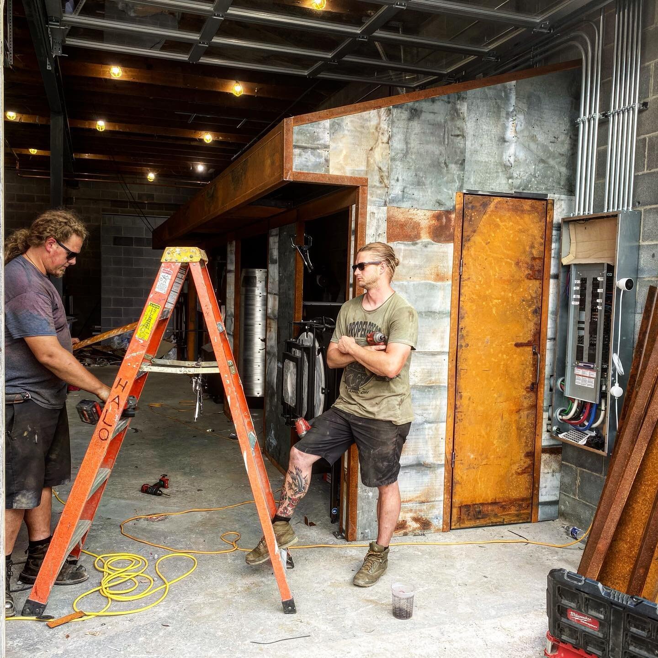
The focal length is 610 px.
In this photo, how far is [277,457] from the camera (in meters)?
4.96

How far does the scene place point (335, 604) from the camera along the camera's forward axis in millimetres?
2779

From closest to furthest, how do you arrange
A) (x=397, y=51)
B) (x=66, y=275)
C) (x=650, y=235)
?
(x=650, y=235) < (x=397, y=51) < (x=66, y=275)

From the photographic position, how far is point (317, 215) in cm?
411

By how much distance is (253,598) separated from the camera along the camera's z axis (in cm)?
282

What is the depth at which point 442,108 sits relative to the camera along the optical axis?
11.5 feet

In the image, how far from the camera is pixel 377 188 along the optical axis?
11.2 feet

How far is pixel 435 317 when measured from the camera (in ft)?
11.7

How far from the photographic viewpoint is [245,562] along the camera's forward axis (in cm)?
319

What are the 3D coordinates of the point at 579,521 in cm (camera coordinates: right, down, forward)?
(153, 118, 370)

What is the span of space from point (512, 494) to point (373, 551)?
1177 mm

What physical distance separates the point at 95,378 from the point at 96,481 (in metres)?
0.52

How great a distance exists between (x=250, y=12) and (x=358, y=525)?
3036 mm

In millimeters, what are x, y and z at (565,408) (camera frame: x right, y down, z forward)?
(1452, 486, 3717)

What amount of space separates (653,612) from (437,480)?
162cm

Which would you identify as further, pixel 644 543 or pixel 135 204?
pixel 135 204

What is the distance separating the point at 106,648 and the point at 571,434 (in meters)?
2.70

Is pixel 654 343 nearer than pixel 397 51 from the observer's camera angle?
Yes

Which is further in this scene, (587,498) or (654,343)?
(587,498)

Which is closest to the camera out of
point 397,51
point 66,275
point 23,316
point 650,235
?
point 23,316

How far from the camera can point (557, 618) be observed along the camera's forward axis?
90.5 inches

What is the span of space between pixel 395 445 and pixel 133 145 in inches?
246

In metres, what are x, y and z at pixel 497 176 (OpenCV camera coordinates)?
(1.01, -0.92, 3.64)
